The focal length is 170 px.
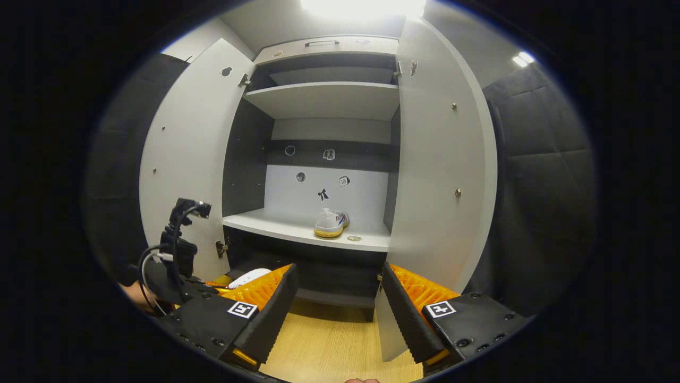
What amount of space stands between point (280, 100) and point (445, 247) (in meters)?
0.602

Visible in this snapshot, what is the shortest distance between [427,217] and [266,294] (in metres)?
0.190

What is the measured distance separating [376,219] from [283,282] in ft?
1.851

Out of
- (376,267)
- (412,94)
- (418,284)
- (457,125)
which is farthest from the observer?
(376,267)

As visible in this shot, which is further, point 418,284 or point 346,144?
point 346,144

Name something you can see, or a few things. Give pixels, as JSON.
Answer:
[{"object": "floor", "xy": [329, 341]}]

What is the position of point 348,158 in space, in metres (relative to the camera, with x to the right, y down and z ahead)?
(0.027, -0.158, 0.629)

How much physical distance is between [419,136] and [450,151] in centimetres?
10.2

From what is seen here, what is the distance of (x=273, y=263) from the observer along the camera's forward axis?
512mm

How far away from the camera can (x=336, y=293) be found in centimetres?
38.9

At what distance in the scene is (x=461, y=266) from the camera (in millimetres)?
101

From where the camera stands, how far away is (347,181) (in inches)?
25.18

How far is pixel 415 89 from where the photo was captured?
0.222 metres

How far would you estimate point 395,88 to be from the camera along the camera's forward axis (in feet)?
1.149

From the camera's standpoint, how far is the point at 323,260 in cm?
58.7

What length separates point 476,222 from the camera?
9.5cm

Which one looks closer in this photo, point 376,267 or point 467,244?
point 467,244

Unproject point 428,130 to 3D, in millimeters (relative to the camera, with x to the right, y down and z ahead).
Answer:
(118, -99, 192)
